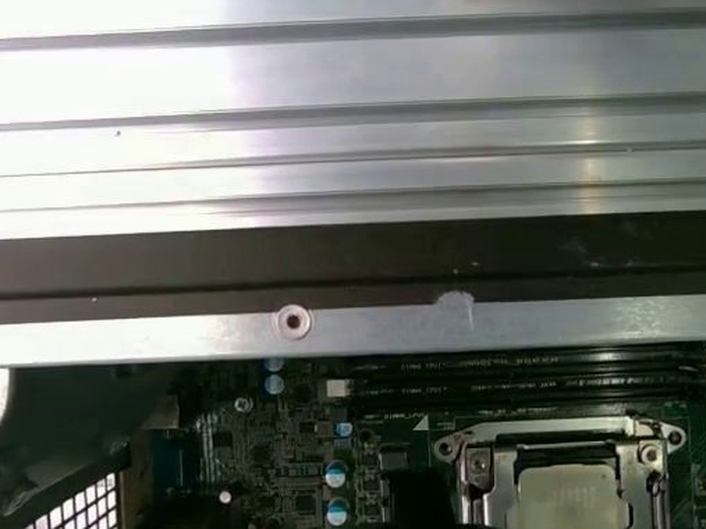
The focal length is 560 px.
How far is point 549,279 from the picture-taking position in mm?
76

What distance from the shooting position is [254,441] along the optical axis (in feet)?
0.744

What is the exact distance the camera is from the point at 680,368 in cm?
21.2

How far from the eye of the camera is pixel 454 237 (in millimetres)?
77

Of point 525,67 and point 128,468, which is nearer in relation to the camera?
point 128,468

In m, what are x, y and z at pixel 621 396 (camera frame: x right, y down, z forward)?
(0.109, 0.053, 0.216)

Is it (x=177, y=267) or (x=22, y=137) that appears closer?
(x=177, y=267)

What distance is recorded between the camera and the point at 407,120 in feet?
0.842

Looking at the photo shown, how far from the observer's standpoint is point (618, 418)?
215mm

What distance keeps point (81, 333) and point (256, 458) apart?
0.161 meters

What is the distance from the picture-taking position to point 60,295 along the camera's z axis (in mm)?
81

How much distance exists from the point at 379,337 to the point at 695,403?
0.200 m

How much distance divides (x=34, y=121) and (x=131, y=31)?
0.062m

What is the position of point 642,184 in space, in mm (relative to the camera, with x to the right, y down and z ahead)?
(136, -38, 251)

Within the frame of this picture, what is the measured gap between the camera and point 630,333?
75mm

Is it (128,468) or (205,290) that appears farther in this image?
(128,468)

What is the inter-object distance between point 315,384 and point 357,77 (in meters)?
0.140

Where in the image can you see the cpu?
(586, 504)
